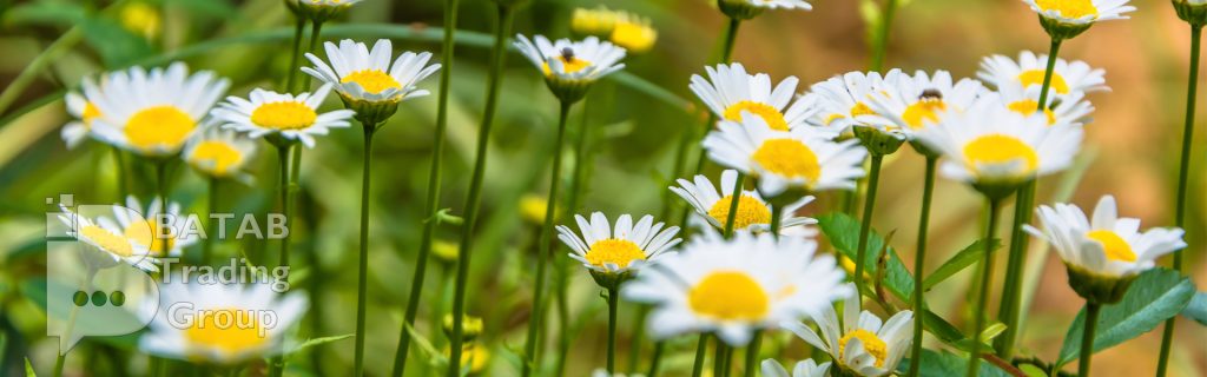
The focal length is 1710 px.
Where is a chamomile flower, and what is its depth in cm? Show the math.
Location: (737, 285)
Endpoints: (625, 297), (843, 273)
Size in the image = √((843 - 625)² + (297 - 273)²) = 219 px
True size ≈ 3.2 cm
Distance = focal length · true size / size in the image = 1710 · 3.2 / 219 = 25.0 cm
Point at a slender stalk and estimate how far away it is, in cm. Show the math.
Location: (866, 222)
Endpoints: (856, 290), (876, 154)
Size in the image = √((876 - 856)² + (290 - 154)²) = 137 px
True size ≈ 2.4 cm
Distance = focal length · true size / size in the image = 1710 · 2.4 / 137 = 30.0 cm
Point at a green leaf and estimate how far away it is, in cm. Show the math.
Location: (1133, 312)
Endpoints: (1056, 362), (1189, 279)
Size in the image = √((1189 - 1056)² + (362 - 279)²) = 157 px
True size ≈ 2.9 cm
Distance = focal length · true size / size in the image = 1710 · 2.9 / 157 = 31.6 cm
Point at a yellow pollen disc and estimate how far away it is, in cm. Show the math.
Location: (226, 330)
Endpoints: (185, 329), (265, 333)
Size in the image = √((265 - 185)² + (333 - 329)²) = 80 px
True size ≈ 1.2 cm
Distance = focal length · true size / size in the image = 1710 · 1.2 / 80 = 25.6 cm
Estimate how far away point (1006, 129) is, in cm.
26.9
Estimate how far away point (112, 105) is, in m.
0.292
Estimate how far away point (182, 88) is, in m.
0.296
